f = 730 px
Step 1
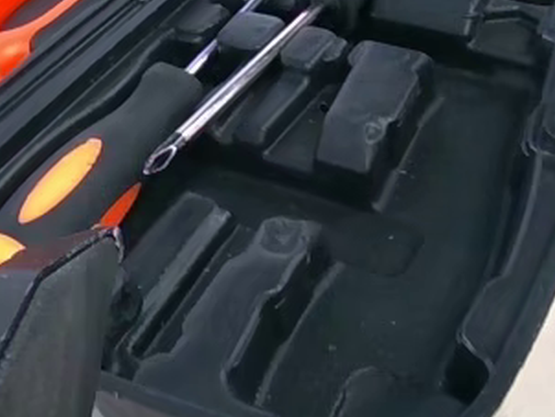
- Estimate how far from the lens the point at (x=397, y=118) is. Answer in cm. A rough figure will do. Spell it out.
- Twenty centimetres.
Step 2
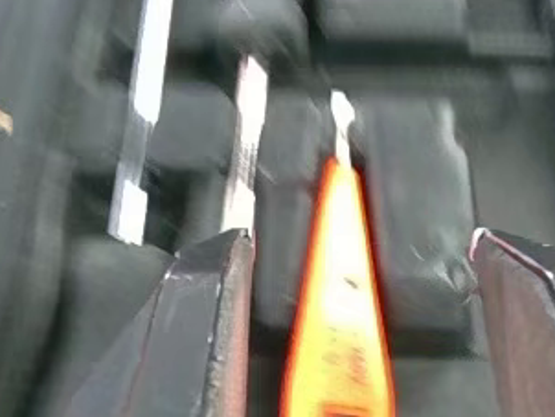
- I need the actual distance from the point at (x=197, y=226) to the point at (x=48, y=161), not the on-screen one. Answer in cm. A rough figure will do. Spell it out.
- Three centimetres.
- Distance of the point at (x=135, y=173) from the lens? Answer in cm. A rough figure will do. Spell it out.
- Sixteen centimetres.
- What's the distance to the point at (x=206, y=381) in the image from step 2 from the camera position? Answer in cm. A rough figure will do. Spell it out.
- Eight centimetres.
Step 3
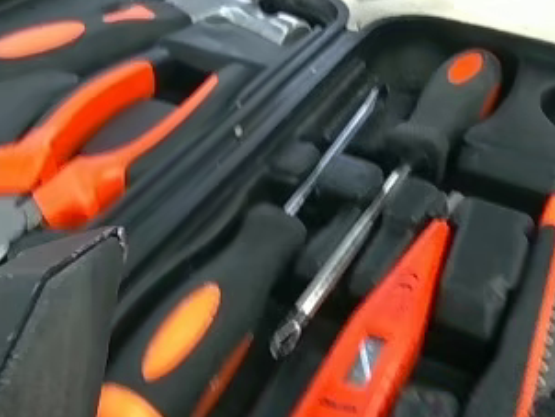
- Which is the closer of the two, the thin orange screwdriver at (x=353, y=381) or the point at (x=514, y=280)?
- The thin orange screwdriver at (x=353, y=381).
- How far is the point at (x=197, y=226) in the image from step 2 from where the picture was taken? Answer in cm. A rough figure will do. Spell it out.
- Fifteen centimetres.
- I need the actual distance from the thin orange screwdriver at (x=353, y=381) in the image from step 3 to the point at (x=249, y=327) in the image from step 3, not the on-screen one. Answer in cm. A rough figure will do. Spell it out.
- Three centimetres.
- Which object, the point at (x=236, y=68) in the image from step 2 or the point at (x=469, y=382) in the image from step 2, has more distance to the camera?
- The point at (x=236, y=68) in the image from step 2.
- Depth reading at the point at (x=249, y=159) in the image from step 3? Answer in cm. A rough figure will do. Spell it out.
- Twenty-three centimetres.
